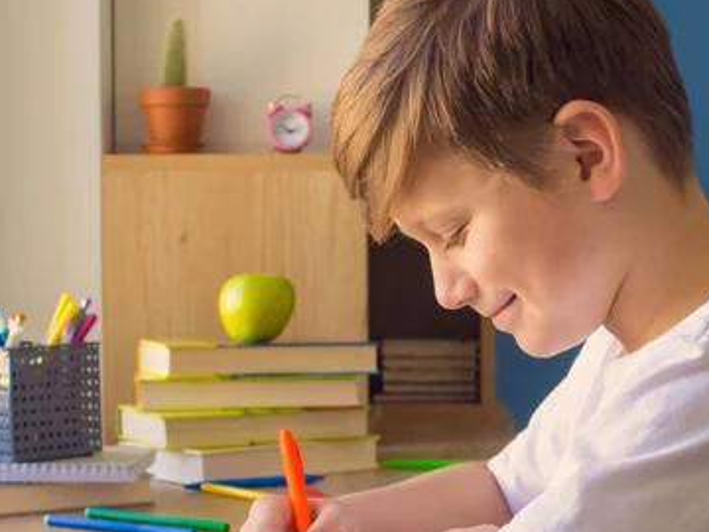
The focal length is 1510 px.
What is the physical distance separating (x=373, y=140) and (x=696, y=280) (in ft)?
0.69

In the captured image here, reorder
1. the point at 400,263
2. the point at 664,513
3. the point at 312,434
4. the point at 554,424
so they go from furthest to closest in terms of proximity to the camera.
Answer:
the point at 400,263 > the point at 312,434 > the point at 554,424 > the point at 664,513

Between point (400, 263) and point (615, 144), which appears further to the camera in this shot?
point (400, 263)

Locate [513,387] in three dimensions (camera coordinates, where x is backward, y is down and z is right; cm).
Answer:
(-267, 21, 28)

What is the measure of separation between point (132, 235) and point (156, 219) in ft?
0.11

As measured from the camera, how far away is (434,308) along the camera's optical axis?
7.54 feet

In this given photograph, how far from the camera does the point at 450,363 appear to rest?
2.21 m

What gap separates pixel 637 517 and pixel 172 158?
1.05 metres

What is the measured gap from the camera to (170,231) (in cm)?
173

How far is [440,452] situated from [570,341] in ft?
2.50

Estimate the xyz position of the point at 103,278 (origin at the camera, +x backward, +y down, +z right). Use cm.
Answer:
(-174, 1, -29)

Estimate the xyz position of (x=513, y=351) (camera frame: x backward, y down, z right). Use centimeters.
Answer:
(-267, 15, 28)

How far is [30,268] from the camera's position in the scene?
1743mm

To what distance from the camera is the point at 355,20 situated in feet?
5.84

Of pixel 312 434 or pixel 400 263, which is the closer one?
pixel 312 434

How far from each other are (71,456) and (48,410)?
1.8 inches

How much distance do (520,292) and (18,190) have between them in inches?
38.6

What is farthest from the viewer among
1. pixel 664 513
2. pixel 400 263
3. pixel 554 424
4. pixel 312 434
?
pixel 400 263

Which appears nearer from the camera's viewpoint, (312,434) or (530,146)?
(530,146)

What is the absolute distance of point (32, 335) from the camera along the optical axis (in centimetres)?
175

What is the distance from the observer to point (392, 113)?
0.89m

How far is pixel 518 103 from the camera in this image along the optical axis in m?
0.85

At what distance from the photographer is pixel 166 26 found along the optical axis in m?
1.79
